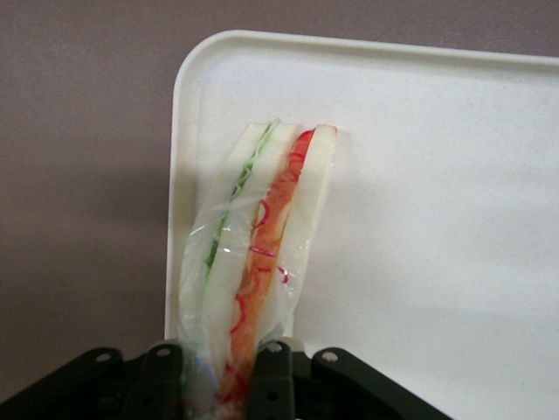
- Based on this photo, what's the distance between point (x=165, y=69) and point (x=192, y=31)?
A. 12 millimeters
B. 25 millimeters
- B
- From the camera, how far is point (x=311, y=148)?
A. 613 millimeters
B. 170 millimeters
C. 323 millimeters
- B
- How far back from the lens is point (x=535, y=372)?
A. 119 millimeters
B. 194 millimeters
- B
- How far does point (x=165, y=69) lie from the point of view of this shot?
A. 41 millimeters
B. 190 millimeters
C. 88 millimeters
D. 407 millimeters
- B
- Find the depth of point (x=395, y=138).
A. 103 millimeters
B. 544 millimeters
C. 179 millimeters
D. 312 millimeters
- C
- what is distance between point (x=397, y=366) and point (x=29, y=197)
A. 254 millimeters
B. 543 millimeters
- A
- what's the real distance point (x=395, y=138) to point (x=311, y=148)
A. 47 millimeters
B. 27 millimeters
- A
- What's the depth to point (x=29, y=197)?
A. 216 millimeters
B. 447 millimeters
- A
